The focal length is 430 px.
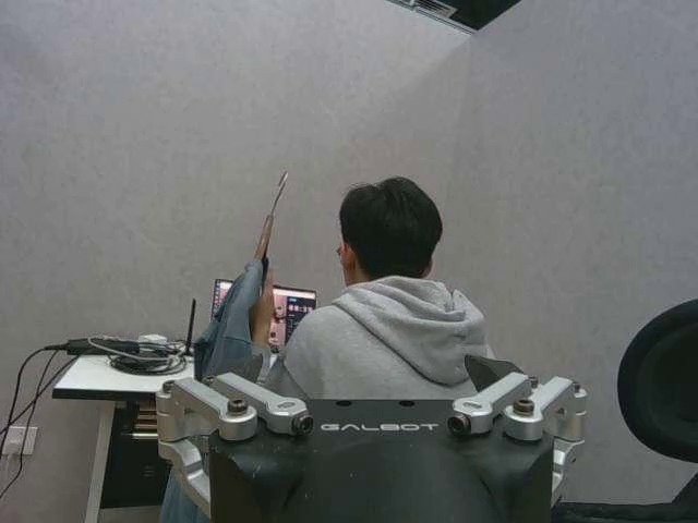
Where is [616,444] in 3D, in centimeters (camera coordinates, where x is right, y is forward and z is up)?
(67.6, 105.8, -44.9)

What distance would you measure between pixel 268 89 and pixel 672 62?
1239 millimetres

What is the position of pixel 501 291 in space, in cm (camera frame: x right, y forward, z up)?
(54.9, 150.5, -9.6)

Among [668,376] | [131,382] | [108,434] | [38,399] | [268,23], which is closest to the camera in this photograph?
[668,376]

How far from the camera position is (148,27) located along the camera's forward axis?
144.9cm

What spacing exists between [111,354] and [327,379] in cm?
91.0

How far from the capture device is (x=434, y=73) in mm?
1848

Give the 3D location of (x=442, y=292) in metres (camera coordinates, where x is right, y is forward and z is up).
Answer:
(0.157, 0.694, -0.046)

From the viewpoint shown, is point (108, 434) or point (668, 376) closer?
point (668, 376)

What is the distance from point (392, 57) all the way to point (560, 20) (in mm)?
630

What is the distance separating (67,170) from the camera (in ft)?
4.558

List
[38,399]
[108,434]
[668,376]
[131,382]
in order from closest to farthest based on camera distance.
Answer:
[668,376]
[131,382]
[108,434]
[38,399]

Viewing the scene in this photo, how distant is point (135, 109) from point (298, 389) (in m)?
1.256

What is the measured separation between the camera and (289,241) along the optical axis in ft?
5.474

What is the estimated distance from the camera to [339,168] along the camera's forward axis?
1.722 m

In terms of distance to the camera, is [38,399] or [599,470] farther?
[38,399]

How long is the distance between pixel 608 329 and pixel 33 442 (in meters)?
1.785

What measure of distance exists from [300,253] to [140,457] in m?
0.869

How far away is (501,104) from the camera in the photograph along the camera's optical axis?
1.653 m

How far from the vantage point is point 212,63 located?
1.527 meters

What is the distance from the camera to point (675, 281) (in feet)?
3.238

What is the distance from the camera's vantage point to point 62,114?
1375 mm

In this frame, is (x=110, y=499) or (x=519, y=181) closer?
(x=110, y=499)
